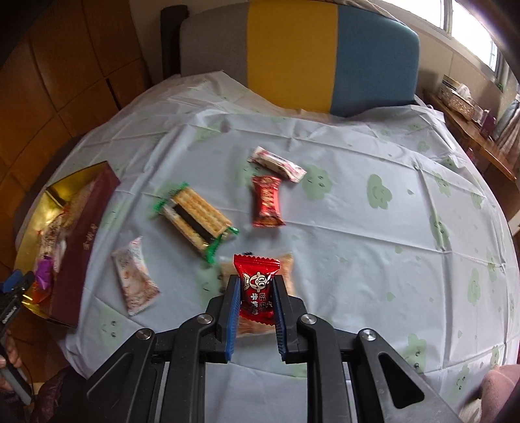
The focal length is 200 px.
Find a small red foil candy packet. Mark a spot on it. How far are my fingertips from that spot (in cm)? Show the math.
Where the fingertips would meet: pixel (256, 282), depth ≈ 12.9 cm
Small red foil candy packet: pixel (257, 272), depth ≈ 11.9 cm
Forward = object depth - fingertip depth = 11.9 - 12.9 = -1.0 cm
Right of the fingertips ≈ 0.0 cm
Down from the fingertips ≈ -0.9 cm
Total distance = √(forward² + right² + down²) = √((-1.0)² + 0.0² + (-0.9)²) = 1.3 cm
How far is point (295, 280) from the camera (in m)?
0.199
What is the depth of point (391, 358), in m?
0.049
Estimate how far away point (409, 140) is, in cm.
45.8
